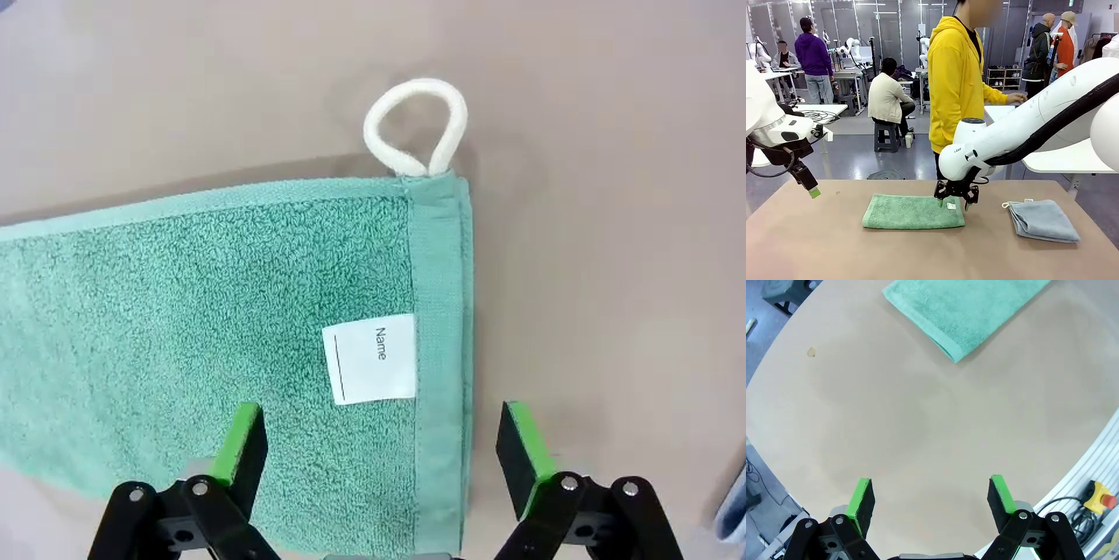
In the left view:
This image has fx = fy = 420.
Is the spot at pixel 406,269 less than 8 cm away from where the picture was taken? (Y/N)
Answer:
N
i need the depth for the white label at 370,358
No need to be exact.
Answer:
15 cm
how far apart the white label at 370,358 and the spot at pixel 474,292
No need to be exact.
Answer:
4 cm
